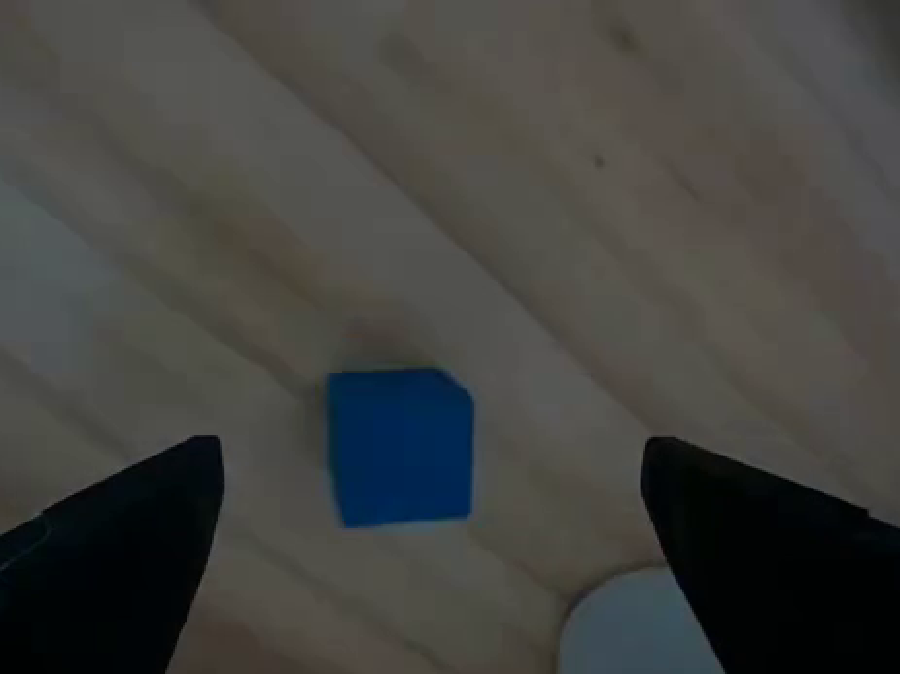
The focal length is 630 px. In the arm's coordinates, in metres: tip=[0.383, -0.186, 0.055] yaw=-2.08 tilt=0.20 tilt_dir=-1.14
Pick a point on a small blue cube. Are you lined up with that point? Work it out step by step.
Small blue cube: pixel (399, 447)
Going straight down, the gripper lands at: (411, 411)
Offset right in the image ≈ -0.003 m
Offset up in the image ≈ -0.009 m
Image right, in the arm's axes = (cos(yaw), sin(yaw)) = (cos(-2.08), sin(-2.08)) = (-0.487, -0.873)
Image up, in the arm's axes = (-sin(yaw), cos(yaw)) = (0.873, -0.487)
Move = offset right · image right + offset up · image up = -0.003 · (-0.487, -0.873) + (-0.009) · (0.873, -0.487) = (-0.006, 0.007) m
New position = tip + move = (0.383, -0.186) + (-0.006, 0.007) = (0.377, -0.179) m
Length of the move = √((-0.006)² + 0.007²) = 0.009 m
Lined up (within 0.02 m)? 0.009 < 0.02, so yes
